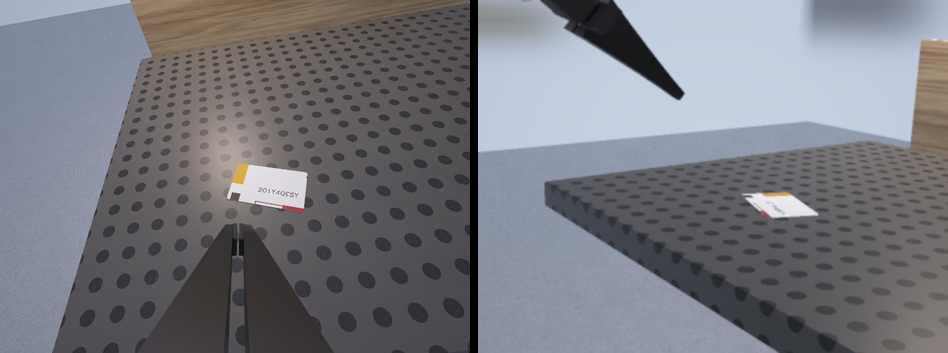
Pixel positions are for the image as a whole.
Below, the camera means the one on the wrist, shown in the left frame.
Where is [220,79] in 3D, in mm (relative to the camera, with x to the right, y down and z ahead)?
(-26, -176, 419)

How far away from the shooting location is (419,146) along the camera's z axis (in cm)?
27.7

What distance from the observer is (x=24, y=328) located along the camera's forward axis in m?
0.998

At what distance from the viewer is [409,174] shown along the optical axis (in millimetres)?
257

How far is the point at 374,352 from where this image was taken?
0.558 feet

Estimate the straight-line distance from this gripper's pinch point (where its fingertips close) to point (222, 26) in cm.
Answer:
62.3

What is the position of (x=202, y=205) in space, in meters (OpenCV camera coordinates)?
(-0.037, 0.033, 0.263)

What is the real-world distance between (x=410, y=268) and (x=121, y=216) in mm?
296

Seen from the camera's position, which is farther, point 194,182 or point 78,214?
point 78,214

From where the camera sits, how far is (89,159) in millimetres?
1593

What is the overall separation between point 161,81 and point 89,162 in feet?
4.668

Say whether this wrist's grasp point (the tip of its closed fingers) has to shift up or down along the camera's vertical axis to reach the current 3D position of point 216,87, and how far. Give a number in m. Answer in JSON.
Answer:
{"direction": "up", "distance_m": 0.186}

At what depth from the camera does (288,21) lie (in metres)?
0.592

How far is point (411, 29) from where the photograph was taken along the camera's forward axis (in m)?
0.450

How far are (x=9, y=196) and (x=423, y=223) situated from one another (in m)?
2.059

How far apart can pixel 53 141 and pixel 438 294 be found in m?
2.247

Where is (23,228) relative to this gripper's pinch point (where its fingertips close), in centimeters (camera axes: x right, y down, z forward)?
(-121.1, 26.9, 119.3)

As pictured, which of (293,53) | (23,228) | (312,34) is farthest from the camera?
(23,228)

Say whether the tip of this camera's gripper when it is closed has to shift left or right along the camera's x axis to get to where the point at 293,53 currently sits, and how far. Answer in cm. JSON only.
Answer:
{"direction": "right", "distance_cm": 11.2}

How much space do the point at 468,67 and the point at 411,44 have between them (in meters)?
0.099

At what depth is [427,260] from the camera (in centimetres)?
20.3

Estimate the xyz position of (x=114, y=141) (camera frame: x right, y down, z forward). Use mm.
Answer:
(-878, -256, 1679)

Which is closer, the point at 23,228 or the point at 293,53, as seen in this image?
the point at 293,53

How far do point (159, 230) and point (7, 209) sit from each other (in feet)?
5.777

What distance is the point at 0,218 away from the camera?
4.517 ft

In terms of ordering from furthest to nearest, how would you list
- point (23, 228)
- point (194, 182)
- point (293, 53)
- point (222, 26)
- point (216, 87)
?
point (23, 228), point (222, 26), point (293, 53), point (216, 87), point (194, 182)
